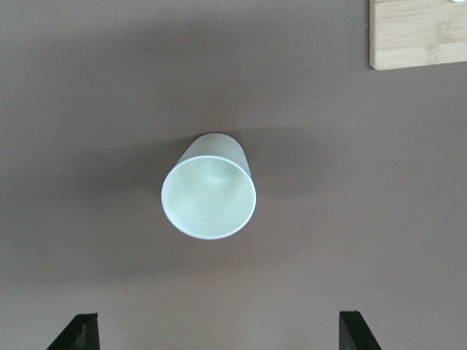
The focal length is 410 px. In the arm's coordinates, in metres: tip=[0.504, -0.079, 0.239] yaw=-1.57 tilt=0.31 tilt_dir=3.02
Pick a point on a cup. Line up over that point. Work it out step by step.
Cup: pixel (199, 208)
Spot straight below the gripper: (241, 126)
Offset right in the image ≈ -0.037 m
Offset up in the image ≈ -0.061 m
Image right, in the arm's axes = (cos(yaw), sin(yaw)) = (cos(-1.57), sin(-1.57)) = (0.001, -1.000)
Image up, in the arm's axes = (-sin(yaw), cos(yaw)) = (1.000, 0.001)
Move = offset right * image right + offset up * image up = -0.037 * (0.001, -1.000) + (-0.061) * (1.000, 0.001) = (-0.061, 0.037) m
Goal = tip + move = (0.504, -0.079) + (-0.061, 0.037) = (0.443, -0.042) m
Distance to move = sqrt((-0.061)^2 + 0.037^2) = 0.071 m
Lined up already (within 0.02 m)? 0.071 >= 0.02, so no
